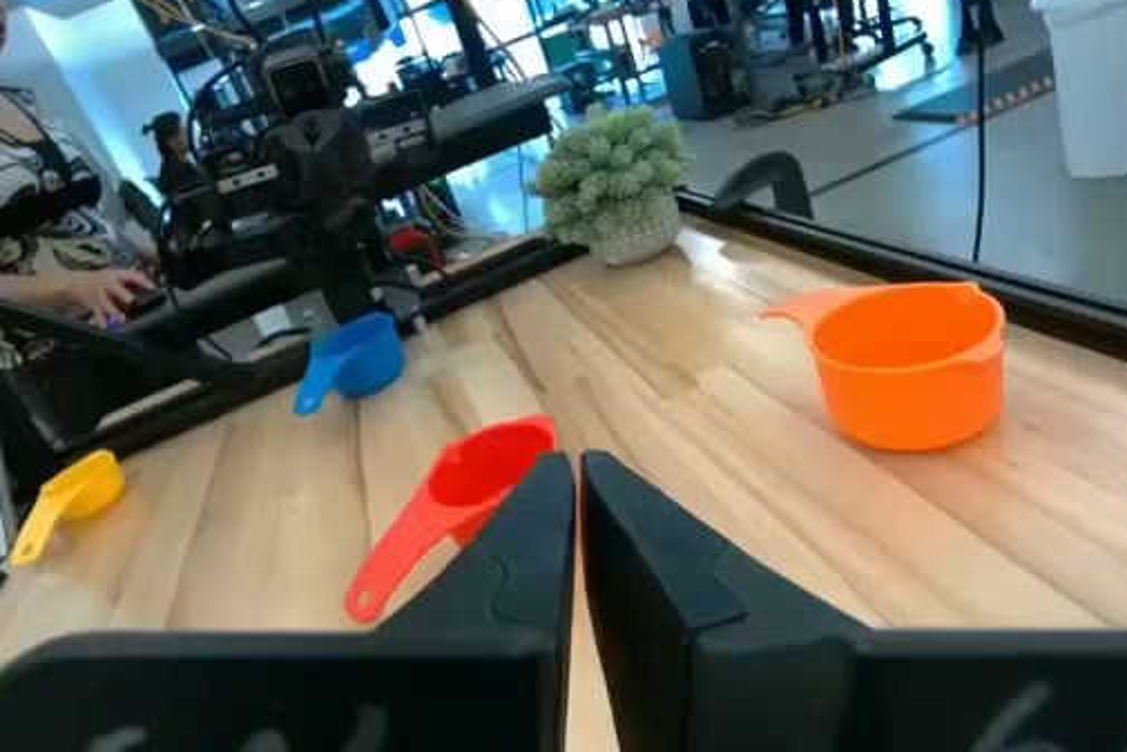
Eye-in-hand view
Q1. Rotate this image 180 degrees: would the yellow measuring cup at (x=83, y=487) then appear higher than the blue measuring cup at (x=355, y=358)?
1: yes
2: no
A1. 1

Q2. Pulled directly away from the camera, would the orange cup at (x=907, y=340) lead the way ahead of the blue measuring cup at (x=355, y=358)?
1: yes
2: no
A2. 2

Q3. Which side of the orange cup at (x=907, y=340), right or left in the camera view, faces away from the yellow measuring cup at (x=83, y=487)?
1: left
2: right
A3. 2

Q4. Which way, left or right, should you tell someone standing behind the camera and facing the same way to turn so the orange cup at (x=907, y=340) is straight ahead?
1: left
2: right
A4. 2

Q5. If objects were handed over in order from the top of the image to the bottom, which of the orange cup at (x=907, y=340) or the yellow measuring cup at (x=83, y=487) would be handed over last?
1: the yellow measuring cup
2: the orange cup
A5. 1

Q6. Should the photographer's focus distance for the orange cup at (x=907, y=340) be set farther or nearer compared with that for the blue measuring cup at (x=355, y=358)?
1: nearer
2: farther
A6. 1

